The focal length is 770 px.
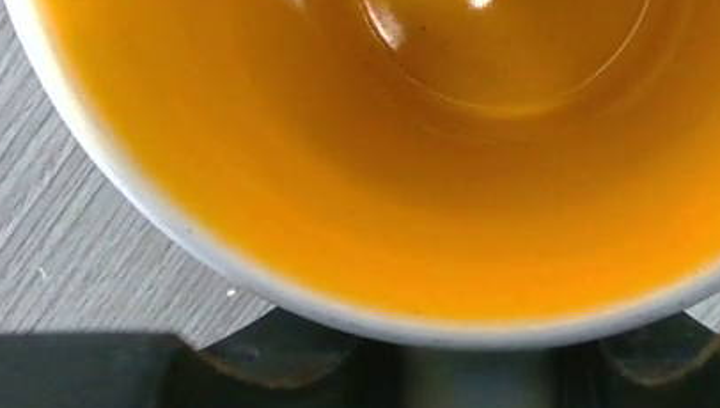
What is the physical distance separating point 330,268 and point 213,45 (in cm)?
3.8

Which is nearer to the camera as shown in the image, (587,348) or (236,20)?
(587,348)

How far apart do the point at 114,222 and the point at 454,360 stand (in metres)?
0.150

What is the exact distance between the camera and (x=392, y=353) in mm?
90

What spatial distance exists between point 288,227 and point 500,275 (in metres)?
0.023

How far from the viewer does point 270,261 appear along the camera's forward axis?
76mm

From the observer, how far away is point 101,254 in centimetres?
22.0

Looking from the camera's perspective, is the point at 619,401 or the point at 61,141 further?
the point at 61,141

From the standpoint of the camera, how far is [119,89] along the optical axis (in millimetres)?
81

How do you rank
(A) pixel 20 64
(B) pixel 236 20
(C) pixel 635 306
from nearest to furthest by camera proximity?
(C) pixel 635 306
(B) pixel 236 20
(A) pixel 20 64

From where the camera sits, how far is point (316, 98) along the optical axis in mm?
119

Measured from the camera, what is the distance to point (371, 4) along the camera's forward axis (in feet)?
0.534

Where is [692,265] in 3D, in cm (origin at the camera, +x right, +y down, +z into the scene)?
(3.0, 0.6, 6.6)

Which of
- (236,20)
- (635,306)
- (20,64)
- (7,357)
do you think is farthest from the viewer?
(20,64)

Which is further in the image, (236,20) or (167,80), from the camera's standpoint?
(236,20)

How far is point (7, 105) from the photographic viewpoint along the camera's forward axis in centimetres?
21.3

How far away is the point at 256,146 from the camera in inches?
3.77

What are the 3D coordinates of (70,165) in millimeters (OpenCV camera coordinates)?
(-74, -11, 215)

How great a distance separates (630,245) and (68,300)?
18.4 centimetres

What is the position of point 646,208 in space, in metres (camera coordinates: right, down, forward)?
(0.031, 0.001, 0.081)

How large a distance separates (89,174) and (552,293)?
16.6 centimetres

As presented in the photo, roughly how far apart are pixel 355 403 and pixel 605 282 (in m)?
0.026

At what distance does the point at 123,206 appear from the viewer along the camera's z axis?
0.705ft
